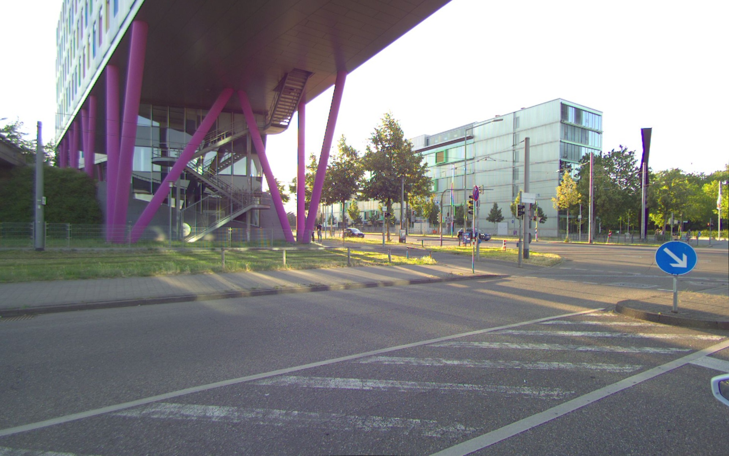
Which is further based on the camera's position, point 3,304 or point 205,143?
point 205,143

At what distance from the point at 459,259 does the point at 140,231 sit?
1016 inches

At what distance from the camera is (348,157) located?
1922 inches

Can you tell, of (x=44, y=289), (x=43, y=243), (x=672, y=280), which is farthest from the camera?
(x=43, y=243)

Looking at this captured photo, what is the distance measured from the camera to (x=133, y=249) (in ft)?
66.0

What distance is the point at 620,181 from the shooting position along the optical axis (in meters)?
66.6

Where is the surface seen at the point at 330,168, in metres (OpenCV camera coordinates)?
(-4.72, -7.71, 47.89)

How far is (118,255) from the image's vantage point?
17200mm

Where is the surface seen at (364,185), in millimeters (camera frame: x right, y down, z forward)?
(-264, -4592, 39747)

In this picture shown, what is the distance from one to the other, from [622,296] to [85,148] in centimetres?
4187

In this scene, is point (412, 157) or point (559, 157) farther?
point (559, 157)

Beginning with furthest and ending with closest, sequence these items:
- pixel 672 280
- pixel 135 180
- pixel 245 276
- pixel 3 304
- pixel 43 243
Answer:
pixel 135 180 > pixel 43 243 > pixel 672 280 > pixel 245 276 > pixel 3 304

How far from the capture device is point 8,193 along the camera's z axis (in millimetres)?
27966

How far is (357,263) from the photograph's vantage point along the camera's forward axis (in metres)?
15.1

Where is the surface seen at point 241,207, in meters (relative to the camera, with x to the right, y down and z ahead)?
(-10.42, -1.87, 30.91)

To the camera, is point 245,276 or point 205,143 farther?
point 205,143

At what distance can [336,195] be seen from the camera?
50.6 meters

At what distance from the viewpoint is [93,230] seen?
2863 centimetres

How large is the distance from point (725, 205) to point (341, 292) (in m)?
94.4

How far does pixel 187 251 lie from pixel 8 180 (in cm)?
2037

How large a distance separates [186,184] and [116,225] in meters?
10.6

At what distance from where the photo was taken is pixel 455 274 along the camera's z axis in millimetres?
13068

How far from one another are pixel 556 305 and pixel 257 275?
315 inches
